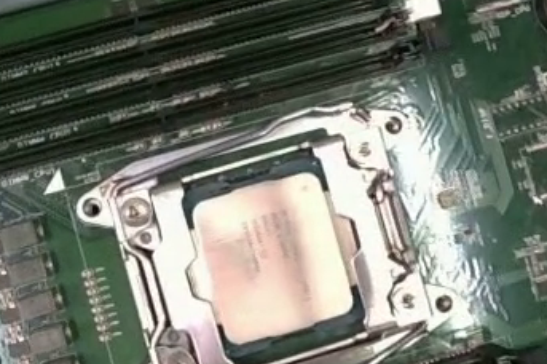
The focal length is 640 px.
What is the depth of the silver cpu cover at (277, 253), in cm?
18.8
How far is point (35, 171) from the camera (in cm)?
18.7
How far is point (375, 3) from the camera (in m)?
0.190
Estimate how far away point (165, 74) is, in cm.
18.7
